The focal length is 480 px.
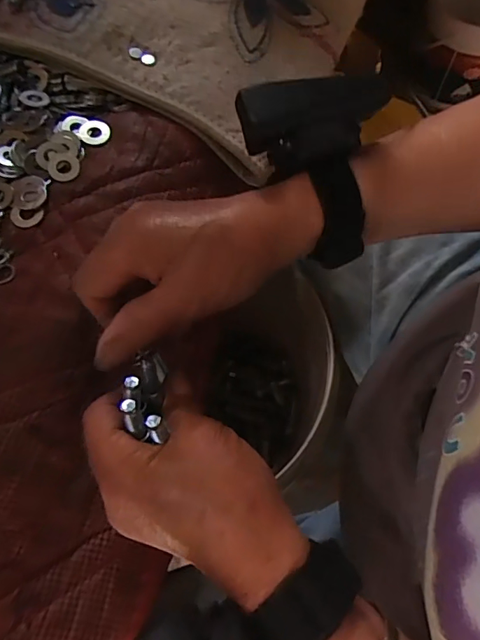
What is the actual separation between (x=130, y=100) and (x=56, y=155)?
71mm

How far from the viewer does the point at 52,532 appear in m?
0.26

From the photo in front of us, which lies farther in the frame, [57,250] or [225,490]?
[57,250]

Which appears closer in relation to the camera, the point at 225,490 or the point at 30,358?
the point at 225,490

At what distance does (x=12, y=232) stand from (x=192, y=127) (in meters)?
0.15

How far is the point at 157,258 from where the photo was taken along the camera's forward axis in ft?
0.76

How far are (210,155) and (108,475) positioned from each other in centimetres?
24.3

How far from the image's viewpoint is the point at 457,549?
0.17 m

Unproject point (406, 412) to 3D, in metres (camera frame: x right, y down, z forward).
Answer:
(0.100, 0.055, 0.285)

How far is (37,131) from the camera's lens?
1.128ft

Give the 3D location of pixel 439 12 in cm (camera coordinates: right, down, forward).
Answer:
(39.8, -61.5, 95.0)

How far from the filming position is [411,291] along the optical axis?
38.7 cm

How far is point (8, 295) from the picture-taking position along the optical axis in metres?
0.29

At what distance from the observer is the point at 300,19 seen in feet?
1.36

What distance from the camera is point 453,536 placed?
17.9 centimetres

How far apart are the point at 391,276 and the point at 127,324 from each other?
238 millimetres

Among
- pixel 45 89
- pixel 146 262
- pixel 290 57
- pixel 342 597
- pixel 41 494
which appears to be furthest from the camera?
pixel 290 57

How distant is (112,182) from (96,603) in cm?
26.0

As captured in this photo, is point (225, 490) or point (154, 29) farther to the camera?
point (154, 29)

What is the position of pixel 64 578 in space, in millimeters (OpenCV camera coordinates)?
(-96, 141, 260)

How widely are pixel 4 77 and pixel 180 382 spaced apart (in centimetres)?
27.7

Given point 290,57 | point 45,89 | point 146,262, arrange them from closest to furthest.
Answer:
point 146,262
point 45,89
point 290,57

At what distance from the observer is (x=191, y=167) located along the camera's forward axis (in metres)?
0.35
